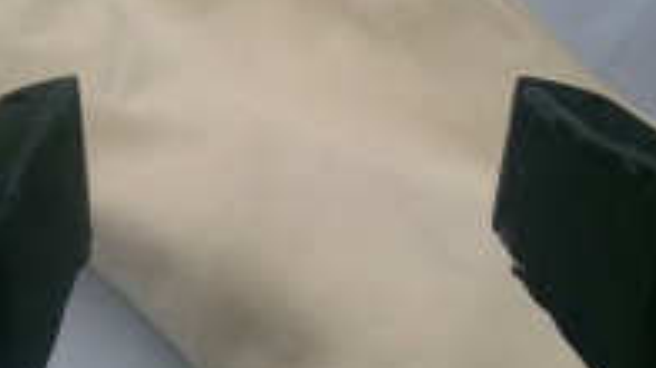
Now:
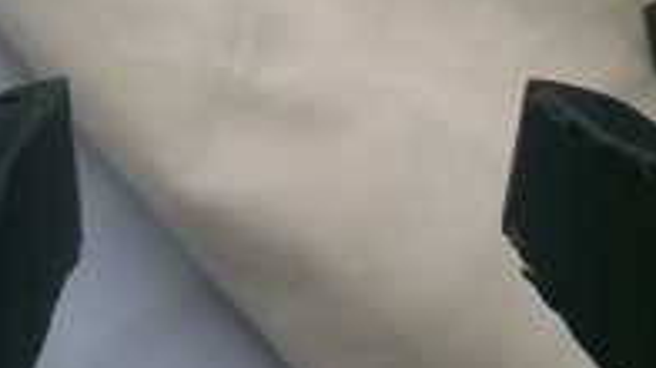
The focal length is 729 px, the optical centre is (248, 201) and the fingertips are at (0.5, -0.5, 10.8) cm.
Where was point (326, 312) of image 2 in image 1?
[194, 293]
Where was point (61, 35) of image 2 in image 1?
out of view
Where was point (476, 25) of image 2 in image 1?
[330, 51]
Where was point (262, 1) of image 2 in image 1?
[137, 46]
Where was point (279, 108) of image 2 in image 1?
[156, 135]
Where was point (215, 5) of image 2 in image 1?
[94, 52]
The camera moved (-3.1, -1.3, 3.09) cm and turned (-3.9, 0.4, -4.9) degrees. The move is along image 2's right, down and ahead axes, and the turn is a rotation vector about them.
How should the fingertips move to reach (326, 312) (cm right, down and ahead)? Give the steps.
Match in image 1: (194, 293)
Lens distortion: small
With the camera's turn undone = (194, 293) rotated by (3.9, -0.4, 4.9) degrees = (184, 238)
Shift in x = 184 − 326 = -142 px
Pixels from centre = 184 − 248 = -64 px
Depth = (focal length × move right − pixels from centre × move ahead) / shift = (729 × (-3.1) − (-64) × 3.09) / (-142) = (-2259.9 − (-197.76)) / (-142) = -2062.14 / (-142) = 14.5 cm
Right of the camera = (x − centre x) × depth / focal length = (326 − 248) × 14.5 / 729 = 1.6 cm
Down from the camera = (y − centre y) × depth / focal length = (312 − 201) × 14.5 / 729 = 2.2 cm
Offset = (right, down, depth) − fingertips = (1.6, 2.2, 14.5) − (0.5, -0.5, 10.8) = (1.1, 2.7, 3.7) cm
Between the fingers? no
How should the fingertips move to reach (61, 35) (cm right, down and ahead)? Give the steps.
Match in image 1: out of view, so can't triangulate
Depth ≈ 15.3 cm
Right of the camera = (x − centre x) × depth / focal length = (61 − 248) × 15.3 / 729 = -3.9 cm
Down from the camera = (y − centre y) × depth / focal length = (35 − 201) × 15.3 / 729 = -3.5 cm
Offset = (right, down, depth) − fingertips = (-3.9, -3.5, 15.3) − (0.5, -0.5, 10.8) = (-4.4, -3.0, 4.5) cm
Between the fingers? no
